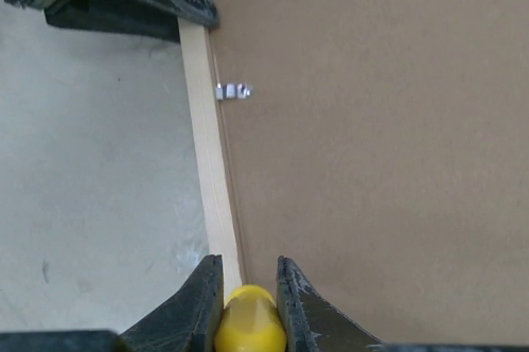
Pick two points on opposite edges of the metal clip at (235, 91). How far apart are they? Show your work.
True span ≈ 2.0 cm
Endpoints: (215, 91), (251, 91)
Apparent span = 251 - 215 = 36 px
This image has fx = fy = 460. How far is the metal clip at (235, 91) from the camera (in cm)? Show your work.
Distance from the camera = focal length · true span / apparent span = 460 · 2.0 / 36 = 25.6 cm
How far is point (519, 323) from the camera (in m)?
0.215
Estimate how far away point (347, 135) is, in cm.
24.3
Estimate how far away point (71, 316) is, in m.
0.263
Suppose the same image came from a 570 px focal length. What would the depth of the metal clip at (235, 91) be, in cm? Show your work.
Distance from the camera = focal length · true span / apparent span = 570 · 2.0 / 36 = 31.7 cm
